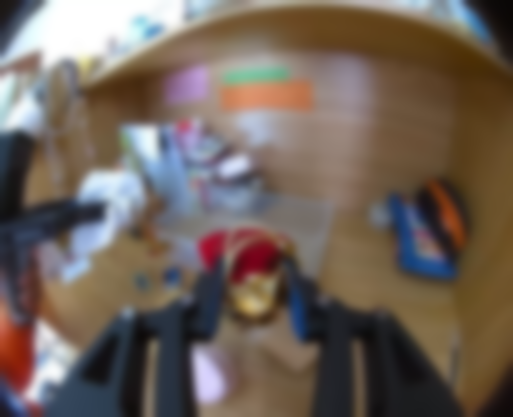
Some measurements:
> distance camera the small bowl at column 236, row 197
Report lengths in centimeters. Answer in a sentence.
In camera coordinates, the small bowl at column 236, row 197 has a depth of 38.6 centimetres.
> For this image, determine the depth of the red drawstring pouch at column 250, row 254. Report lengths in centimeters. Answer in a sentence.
From the viewpoint of this photo, the red drawstring pouch at column 250, row 254 is 11.1 centimetres away.
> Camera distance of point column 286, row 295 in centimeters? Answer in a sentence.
Looking through the camera, point column 286, row 295 is about 9.6 centimetres away.
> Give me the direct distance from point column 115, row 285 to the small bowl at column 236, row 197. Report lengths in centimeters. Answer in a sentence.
The estimated distance from the small bowl at column 236, row 197 to point column 115, row 285 is 28.5 centimetres.
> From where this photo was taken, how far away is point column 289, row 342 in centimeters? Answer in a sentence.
The distance between the lens and point column 289, row 342 is 19.5 centimetres.
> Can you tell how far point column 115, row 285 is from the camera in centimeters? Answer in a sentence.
The picture puts point column 115, row 285 at a depth of 26.7 centimetres.
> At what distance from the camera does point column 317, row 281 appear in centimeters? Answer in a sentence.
In camera coordinates, point column 317, row 281 has a depth of 27.0 centimetres.
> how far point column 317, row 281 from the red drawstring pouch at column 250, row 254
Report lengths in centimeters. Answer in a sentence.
The Euclidean distance from point column 317, row 281 to the red drawstring pouch at column 250, row 254 measures 20.3 centimetres.
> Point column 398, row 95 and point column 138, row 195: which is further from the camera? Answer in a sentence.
Of the pair point column 398, row 95 and point column 138, row 195, the one farther out is point column 398, row 95.
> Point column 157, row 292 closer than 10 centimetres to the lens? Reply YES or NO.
NO
